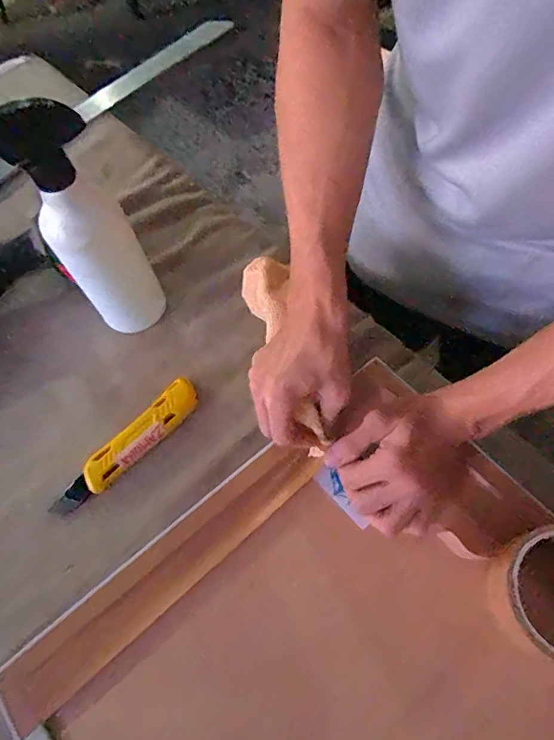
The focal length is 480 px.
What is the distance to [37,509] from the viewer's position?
1.432ft

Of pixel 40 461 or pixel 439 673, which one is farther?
pixel 40 461

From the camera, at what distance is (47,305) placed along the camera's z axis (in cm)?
52.6

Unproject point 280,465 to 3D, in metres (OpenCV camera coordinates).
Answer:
(0.003, 0.084, 0.418)

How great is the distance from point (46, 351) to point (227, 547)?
0.938 ft

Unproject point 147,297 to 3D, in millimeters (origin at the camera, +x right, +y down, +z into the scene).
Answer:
(-140, -78, 517)

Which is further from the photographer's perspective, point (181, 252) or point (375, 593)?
point (181, 252)

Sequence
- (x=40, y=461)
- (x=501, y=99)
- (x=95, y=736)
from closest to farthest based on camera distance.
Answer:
(x=501, y=99) < (x=95, y=736) < (x=40, y=461)

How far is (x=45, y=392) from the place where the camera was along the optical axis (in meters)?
0.487

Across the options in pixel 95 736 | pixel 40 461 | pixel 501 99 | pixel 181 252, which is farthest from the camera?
pixel 181 252

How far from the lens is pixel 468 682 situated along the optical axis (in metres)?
0.344

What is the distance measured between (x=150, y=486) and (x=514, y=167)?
0.375 metres

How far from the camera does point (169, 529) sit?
0.400 metres

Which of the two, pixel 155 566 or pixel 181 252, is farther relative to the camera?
pixel 181 252

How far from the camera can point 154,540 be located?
1.300ft

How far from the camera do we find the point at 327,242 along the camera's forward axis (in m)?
0.368

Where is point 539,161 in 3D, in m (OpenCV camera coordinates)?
(0.146, -0.115, 0.265)

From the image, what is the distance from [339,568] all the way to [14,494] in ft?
1.001

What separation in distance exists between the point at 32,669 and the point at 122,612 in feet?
0.234

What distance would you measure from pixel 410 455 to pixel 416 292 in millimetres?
199

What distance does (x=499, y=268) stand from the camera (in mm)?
453

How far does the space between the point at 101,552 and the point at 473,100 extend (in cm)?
42.1

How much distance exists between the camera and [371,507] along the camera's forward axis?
0.376m
